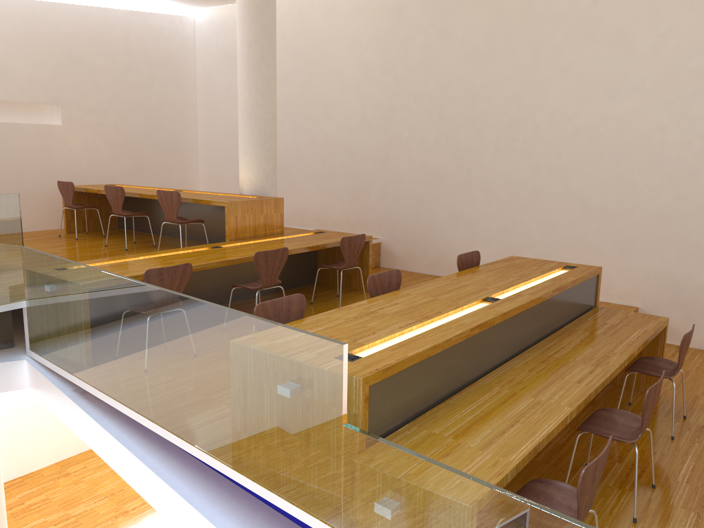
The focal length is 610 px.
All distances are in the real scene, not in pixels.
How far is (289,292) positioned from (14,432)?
15.2 feet

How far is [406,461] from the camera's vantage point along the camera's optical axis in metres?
2.12

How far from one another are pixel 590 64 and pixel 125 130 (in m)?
6.31

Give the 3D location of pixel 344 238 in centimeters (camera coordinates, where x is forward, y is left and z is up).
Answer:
(565, 7, 23)

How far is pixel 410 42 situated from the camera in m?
7.25

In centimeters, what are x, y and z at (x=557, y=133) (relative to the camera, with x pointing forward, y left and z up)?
(633, -213, 135)

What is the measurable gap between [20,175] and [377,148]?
4.57m

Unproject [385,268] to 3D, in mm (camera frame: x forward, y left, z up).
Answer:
(7847, -429, -58)

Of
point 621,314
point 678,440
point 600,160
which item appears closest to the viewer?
point 678,440

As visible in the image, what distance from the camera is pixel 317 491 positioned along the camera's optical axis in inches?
97.3

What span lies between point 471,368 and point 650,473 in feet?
4.28

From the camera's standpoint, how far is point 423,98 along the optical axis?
7237 mm

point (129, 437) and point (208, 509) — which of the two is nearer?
point (208, 509)

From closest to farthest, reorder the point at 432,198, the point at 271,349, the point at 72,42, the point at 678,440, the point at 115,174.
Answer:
the point at 271,349
the point at 678,440
the point at 432,198
the point at 72,42
the point at 115,174

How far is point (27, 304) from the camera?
441 centimetres

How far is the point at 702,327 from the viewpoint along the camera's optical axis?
226 inches

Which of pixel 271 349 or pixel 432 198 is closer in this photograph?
pixel 271 349

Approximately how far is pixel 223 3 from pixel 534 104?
5.08m

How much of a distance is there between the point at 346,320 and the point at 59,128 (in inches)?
259

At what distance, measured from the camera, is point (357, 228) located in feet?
26.6

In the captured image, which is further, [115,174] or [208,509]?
[115,174]

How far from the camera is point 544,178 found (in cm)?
648

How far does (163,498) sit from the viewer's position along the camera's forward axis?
10.7 feet
